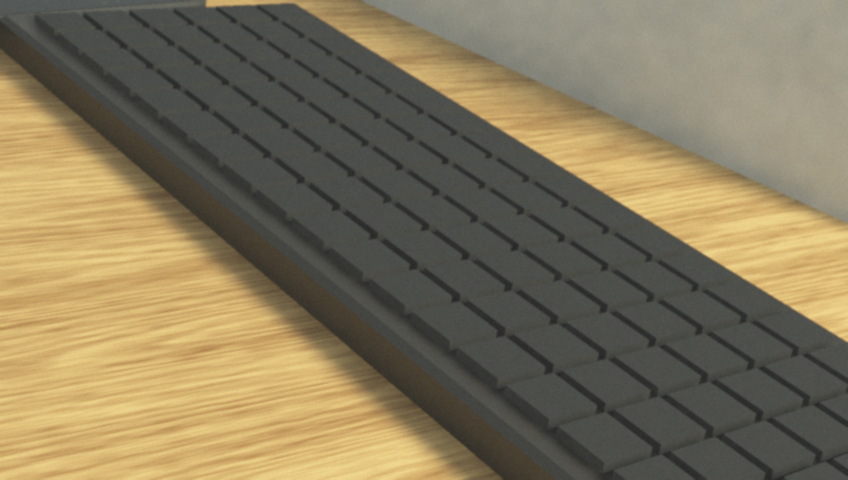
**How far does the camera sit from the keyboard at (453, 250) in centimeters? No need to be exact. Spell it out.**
Forty-two centimetres

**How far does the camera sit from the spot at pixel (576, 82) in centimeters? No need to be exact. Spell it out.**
Sixty-two centimetres

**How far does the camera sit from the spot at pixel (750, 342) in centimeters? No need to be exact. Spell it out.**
Forty-one centimetres

